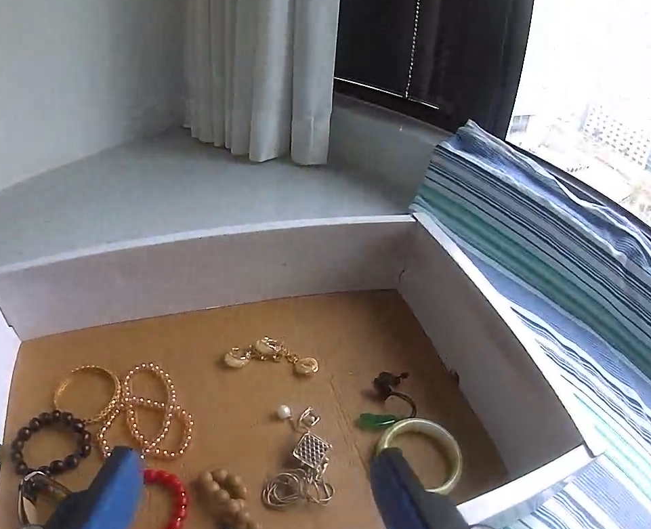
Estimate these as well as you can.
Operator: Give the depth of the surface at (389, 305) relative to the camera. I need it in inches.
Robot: 18.8 in
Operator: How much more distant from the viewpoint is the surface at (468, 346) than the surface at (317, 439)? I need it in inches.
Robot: 2.8 in
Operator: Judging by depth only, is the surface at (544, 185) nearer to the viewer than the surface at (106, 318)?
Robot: no
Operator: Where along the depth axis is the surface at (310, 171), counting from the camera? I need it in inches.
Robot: 30.5 in
